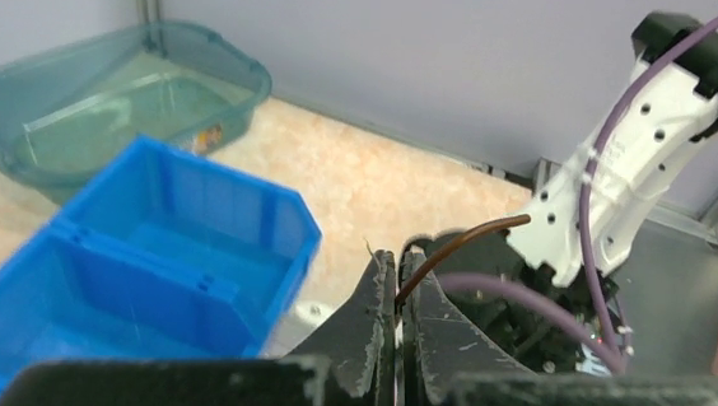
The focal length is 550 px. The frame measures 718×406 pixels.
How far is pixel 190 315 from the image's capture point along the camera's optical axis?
571 mm

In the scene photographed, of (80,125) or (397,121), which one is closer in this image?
(80,125)

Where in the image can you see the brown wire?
(464, 237)

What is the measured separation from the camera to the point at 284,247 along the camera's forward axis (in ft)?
2.28

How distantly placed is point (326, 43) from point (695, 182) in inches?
25.34

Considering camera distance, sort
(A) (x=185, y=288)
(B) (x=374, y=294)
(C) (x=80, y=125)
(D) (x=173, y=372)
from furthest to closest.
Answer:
(C) (x=80, y=125)
(A) (x=185, y=288)
(B) (x=374, y=294)
(D) (x=173, y=372)

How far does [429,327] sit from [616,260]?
0.53 metres

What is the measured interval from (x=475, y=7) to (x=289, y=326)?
514 millimetres

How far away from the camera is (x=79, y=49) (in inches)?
32.38

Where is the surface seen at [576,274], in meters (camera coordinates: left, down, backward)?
(-0.179, 0.059, -0.440)

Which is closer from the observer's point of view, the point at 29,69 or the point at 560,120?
the point at 29,69

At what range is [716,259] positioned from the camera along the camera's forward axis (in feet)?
2.73

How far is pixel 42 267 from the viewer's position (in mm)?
557

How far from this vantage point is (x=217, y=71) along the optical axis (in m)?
0.92

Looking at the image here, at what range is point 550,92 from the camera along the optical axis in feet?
2.72

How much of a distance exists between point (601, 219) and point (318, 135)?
55.9cm

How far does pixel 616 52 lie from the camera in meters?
0.75

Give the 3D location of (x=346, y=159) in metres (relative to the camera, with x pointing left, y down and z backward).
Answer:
(0.017, -0.067, -0.859)
